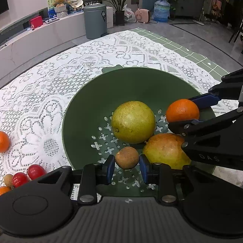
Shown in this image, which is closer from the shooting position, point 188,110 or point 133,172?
point 188,110

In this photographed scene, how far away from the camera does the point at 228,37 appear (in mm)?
1954

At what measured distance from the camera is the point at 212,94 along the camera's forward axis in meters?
0.144

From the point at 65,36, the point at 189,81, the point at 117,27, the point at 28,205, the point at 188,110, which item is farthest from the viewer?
the point at 117,27

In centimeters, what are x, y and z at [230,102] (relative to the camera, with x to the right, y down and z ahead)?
(28.1, -5.2, 28.0)

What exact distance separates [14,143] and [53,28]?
147.6 centimetres

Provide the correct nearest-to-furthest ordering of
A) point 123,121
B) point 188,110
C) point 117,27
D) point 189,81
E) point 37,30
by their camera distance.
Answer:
point 188,110 → point 123,121 → point 189,81 → point 37,30 → point 117,27

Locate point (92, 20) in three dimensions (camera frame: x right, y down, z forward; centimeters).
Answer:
(-32.4, -106.7, 116.2)

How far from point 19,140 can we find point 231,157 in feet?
1.062

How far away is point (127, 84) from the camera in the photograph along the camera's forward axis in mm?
220

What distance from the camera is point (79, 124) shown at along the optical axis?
7.20 inches

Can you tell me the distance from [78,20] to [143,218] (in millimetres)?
1753

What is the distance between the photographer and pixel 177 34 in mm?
1511

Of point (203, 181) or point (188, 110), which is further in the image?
point (188, 110)

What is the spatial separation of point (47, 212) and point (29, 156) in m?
0.218

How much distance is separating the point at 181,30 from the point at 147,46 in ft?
6.016

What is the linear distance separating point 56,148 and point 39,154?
37 millimetres

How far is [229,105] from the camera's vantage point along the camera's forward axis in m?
0.274

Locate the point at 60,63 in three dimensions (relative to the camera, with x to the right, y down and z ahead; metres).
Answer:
(-0.187, -0.176, 0.368)

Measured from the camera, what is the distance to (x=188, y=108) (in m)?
0.161

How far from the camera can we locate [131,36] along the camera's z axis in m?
0.469

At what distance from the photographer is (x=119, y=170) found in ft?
0.662

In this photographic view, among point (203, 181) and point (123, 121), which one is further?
point (123, 121)
